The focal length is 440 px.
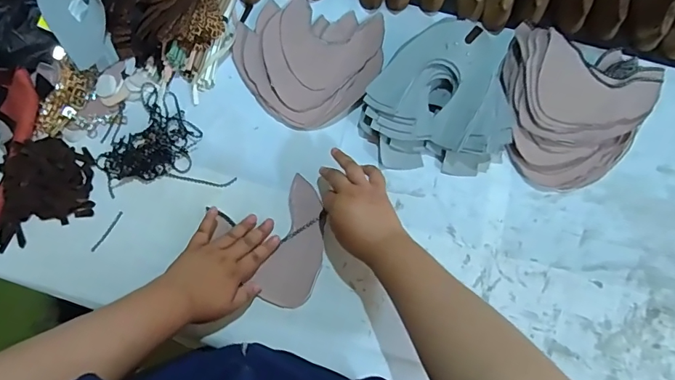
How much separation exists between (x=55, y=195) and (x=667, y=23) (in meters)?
0.935

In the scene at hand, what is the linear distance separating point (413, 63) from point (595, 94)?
249 millimetres

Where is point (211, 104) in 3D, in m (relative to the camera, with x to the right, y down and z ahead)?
(-0.200, -0.136, 0.665)

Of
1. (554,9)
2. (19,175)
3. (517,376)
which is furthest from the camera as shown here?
(554,9)

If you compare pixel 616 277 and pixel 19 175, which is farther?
pixel 616 277

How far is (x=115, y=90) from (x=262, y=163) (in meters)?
0.262

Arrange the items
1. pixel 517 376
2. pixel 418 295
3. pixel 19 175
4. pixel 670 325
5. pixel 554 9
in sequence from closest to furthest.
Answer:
1. pixel 517 376
2. pixel 418 295
3. pixel 19 175
4. pixel 670 325
5. pixel 554 9

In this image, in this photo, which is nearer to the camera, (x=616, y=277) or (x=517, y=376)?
(x=517, y=376)

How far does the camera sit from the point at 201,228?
0.574 metres

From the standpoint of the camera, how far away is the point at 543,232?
668 millimetres

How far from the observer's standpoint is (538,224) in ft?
2.201

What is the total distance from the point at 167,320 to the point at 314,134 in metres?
0.334

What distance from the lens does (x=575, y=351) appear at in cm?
63.2

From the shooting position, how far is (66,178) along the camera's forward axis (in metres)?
0.591

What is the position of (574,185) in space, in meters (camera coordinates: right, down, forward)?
(0.333, -0.010, 0.684)

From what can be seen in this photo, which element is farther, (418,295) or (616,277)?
(616,277)

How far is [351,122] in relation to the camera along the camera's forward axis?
2.204 feet

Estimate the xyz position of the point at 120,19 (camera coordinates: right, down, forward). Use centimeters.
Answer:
(-33.2, -25.9, 61.4)

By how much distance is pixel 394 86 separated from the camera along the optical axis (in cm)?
64.4

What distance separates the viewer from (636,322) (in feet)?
2.127

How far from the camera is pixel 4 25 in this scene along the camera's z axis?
583 millimetres

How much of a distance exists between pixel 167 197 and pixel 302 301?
0.799 feet

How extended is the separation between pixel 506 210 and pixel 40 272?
26.37 inches
